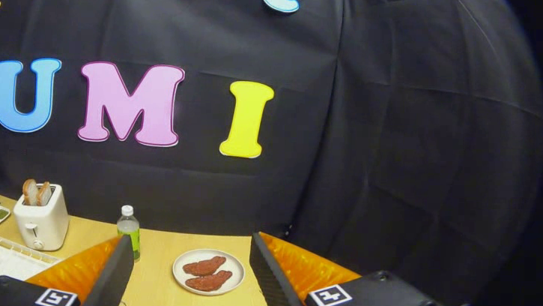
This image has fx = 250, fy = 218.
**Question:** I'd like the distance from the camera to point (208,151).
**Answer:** roughly 0.861 m

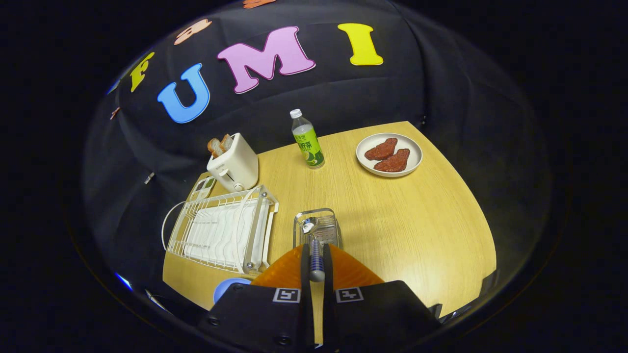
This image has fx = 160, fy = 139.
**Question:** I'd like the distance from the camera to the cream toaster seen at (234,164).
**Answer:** roughly 0.460 m

